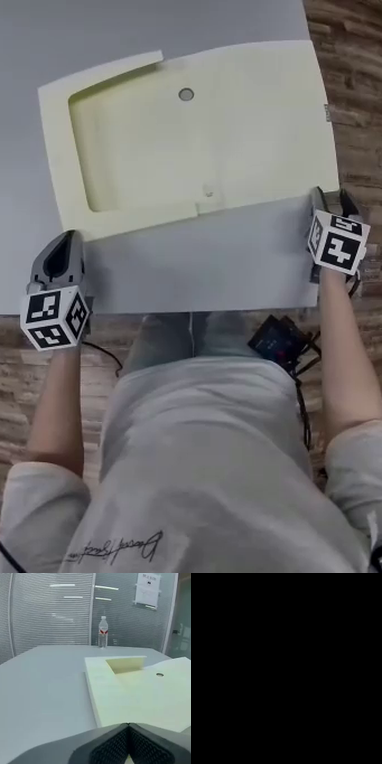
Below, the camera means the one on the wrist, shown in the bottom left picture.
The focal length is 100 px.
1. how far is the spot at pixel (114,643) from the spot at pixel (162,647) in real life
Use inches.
29.9 inches.
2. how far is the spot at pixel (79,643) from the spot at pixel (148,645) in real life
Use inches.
37.0 inches.
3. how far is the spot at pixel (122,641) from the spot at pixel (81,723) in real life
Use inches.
51.4 inches.
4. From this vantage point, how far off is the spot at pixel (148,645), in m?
1.361 metres.
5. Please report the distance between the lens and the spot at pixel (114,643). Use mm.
1357 millimetres.
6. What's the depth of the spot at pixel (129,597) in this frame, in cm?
112.4 centimetres.
